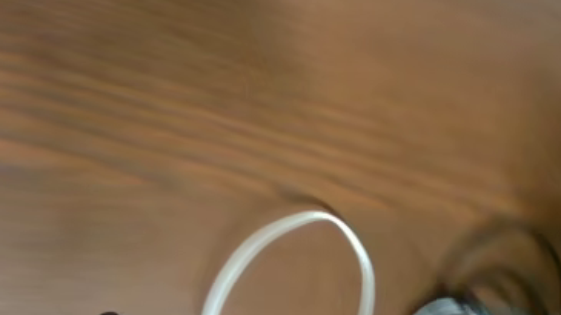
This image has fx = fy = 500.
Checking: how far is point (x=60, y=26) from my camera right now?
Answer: 31.5 centimeters
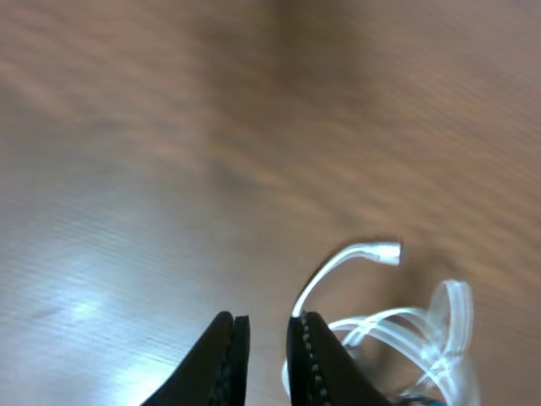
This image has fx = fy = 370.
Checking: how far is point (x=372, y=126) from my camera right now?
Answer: 24.4 centimeters
